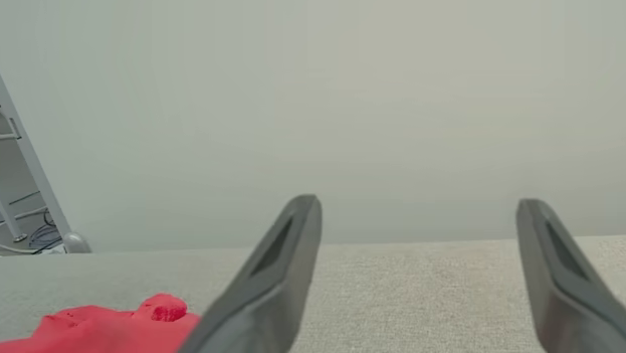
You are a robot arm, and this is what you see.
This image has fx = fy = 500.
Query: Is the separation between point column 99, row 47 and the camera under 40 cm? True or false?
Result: false
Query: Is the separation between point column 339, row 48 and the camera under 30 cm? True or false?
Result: false
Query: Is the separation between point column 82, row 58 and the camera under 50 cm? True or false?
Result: false
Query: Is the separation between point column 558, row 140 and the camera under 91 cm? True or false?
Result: true
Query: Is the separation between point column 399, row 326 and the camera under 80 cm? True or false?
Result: true
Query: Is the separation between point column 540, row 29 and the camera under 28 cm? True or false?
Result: false
